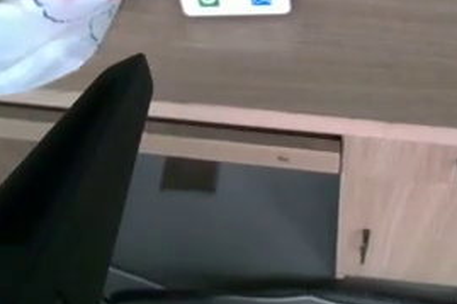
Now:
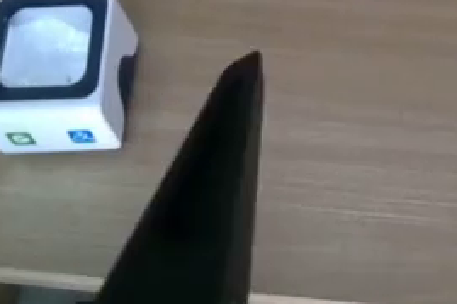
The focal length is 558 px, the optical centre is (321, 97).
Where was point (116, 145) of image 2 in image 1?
[287, 9]
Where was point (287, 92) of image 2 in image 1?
out of view
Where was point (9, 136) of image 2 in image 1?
out of view
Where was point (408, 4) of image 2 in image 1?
out of view
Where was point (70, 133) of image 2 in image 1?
out of view
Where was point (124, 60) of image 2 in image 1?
out of view
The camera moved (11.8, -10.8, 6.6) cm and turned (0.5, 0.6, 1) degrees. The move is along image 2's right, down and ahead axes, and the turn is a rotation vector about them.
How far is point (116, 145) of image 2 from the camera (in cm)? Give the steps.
Same point in image 1: (287, 9)
Lens distortion: small
With the camera's turn undone = (287, 9) rotated by (-0.5, -0.6, -1) degrees = (280, 15)
Shift in x = 280 - 116 = 164 px
Pixels from centre = 280 - 321 = -41 px
Depth = (focal length * move right - pixels from centre * move ahead) / shift = (558 * 11.8 - (-41) * 6.6) / 164 = (6584.4 - (-270.6)) / 164 = 6855 / 164 = 41.8 cm
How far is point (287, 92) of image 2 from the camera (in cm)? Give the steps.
Same point in image 1: out of view, so can't triangulate
Estimated depth ~ 45.5 cm
